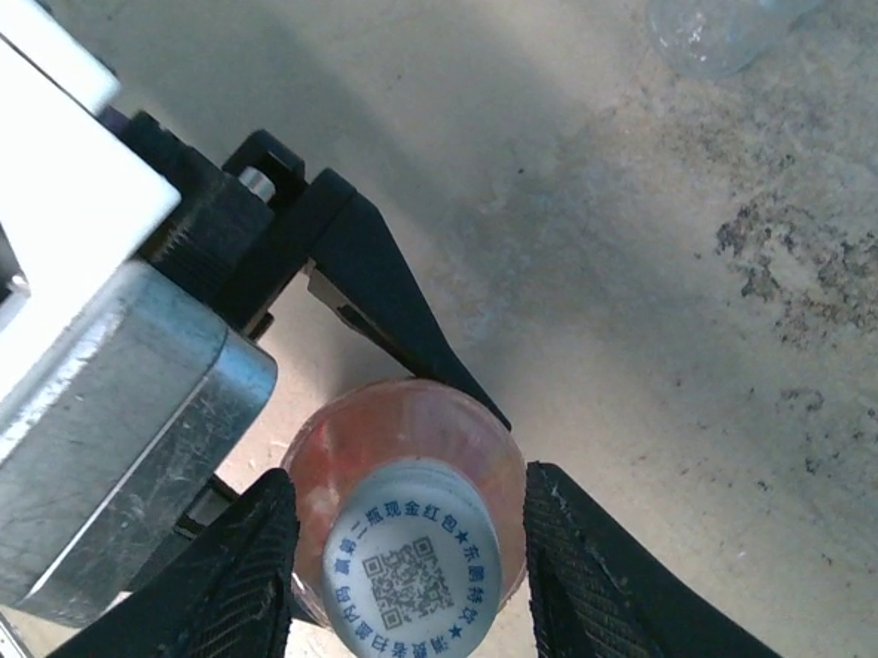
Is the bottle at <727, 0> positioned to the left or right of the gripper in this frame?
right

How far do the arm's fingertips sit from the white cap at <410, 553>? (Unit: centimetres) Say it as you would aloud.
one centimetre

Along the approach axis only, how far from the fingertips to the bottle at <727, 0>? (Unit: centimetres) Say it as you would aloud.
twenty-two centimetres

